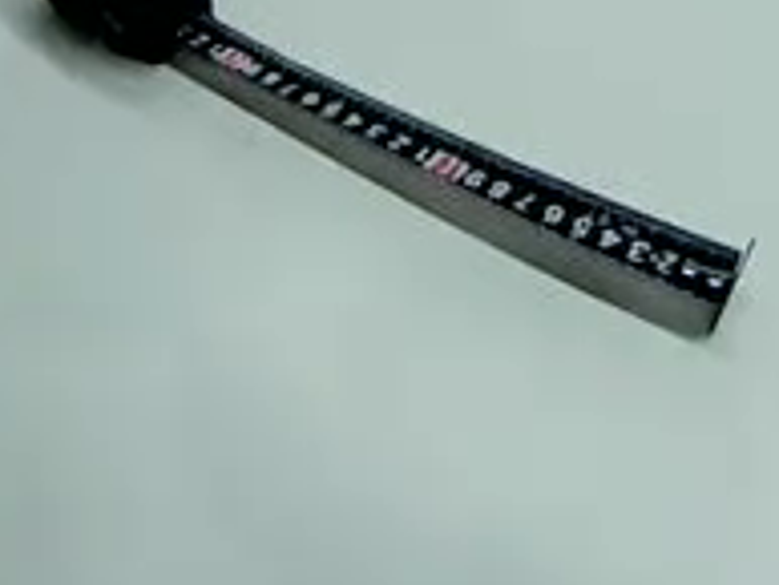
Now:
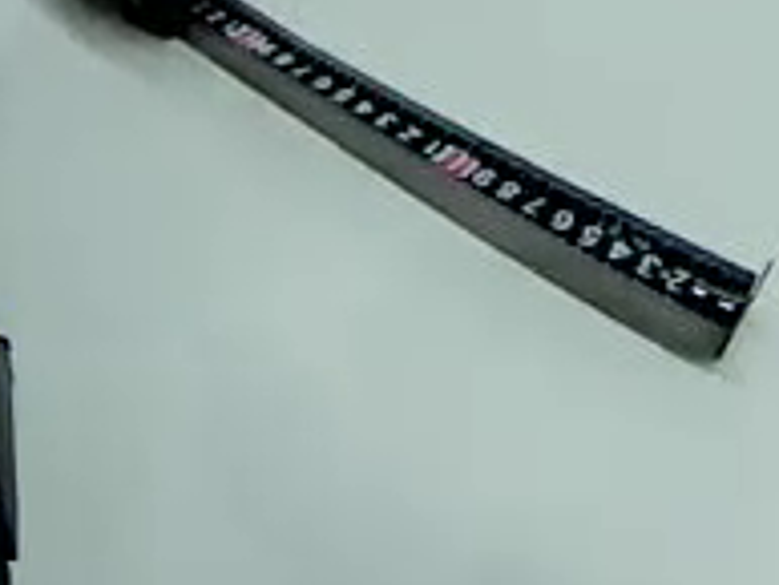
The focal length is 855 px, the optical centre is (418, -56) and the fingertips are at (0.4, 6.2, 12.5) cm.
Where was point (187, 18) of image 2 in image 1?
[172, 43]
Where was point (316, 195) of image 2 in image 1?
[306, 206]
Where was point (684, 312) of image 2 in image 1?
[675, 292]
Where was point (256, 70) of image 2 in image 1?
[244, 90]
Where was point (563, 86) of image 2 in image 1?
[539, 87]
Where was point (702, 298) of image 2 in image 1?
[692, 278]
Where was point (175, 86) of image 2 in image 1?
[162, 109]
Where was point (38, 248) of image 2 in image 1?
[25, 266]
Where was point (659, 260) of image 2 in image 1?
[648, 245]
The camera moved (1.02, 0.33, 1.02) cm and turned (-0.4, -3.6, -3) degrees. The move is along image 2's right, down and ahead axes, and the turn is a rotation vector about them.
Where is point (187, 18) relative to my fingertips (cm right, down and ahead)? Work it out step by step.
Match in image 1: (172, 43)
Lens distortion: too large to triangulate
Depth ≈ 32.4 cm
Right of the camera ≈ -9.0 cm
Down from the camera ≈ 2.9 cm
From the fingertips = (right, down, depth) − fingertips = (-9.0, 2.9, 32.4) − (0.4, 6.2, 12.5) = (-9.4, -3.3, 19.9) cm
Would the fingertips close on that exact spot? no
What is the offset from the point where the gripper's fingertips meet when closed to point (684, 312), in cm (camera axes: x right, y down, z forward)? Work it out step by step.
Match in image 1: (675, 292)
Lens distortion: too large to triangulate
Depth ≈ 21.0 cm
Right of the camera ≈ 7.2 cm
Down from the camera ≈ 10.1 cm
From the fingertips = (right, down, depth) − fingertips = (7.2, 10.1, 21.0) − (0.4, 6.2, 12.5) = (6.8, 3.9, 8.5) cm
Would the fingertips close on that exact spot? no
